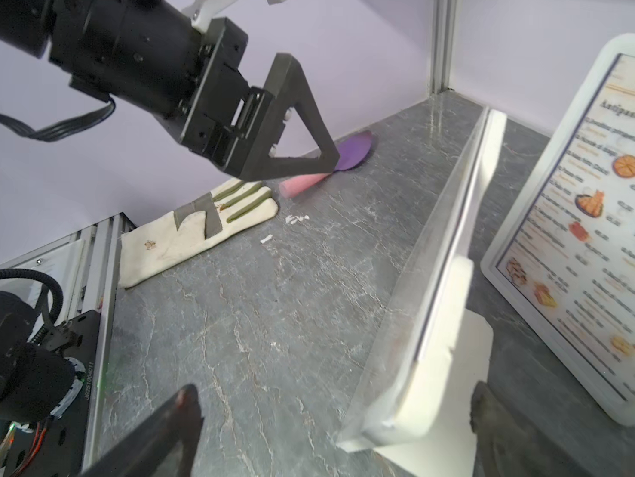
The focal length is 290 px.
L/R of the back holder located at (x=616, y=238) w.r.t. gripper	right
the back holder located at (x=616, y=238) forward separation from the fingertips along the gripper's pointing direction	13 cm
